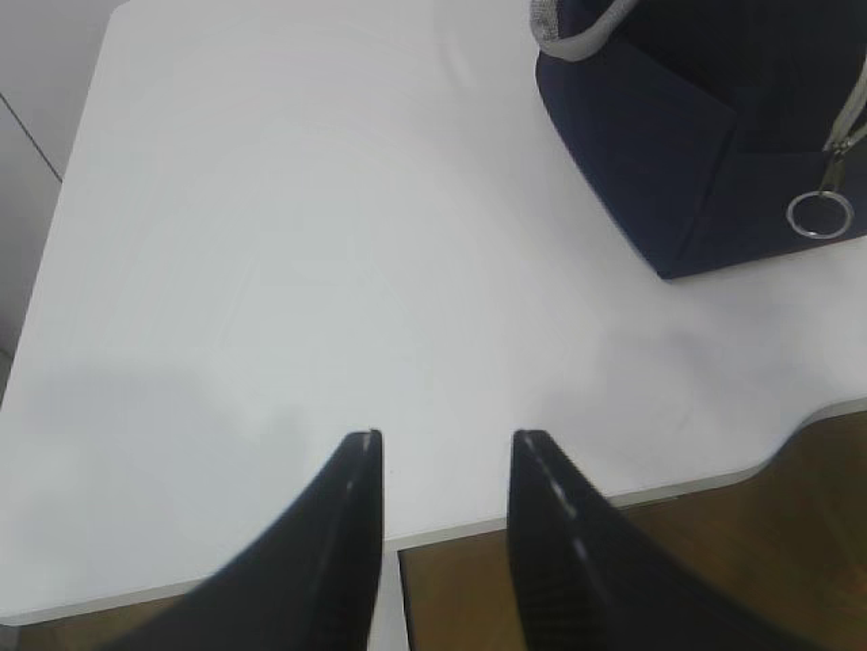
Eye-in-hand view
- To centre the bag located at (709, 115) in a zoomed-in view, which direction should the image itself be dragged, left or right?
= left
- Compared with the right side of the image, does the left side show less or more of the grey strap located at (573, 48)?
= less
